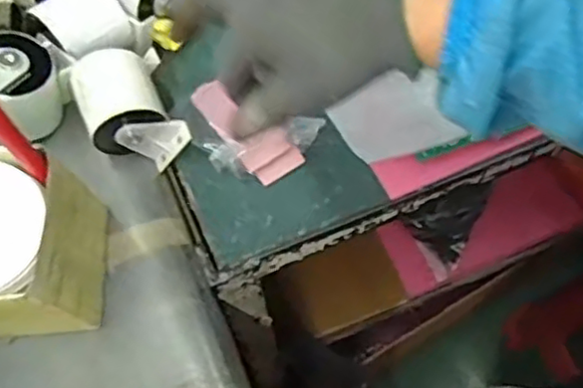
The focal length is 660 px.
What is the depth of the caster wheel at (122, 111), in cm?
53.8
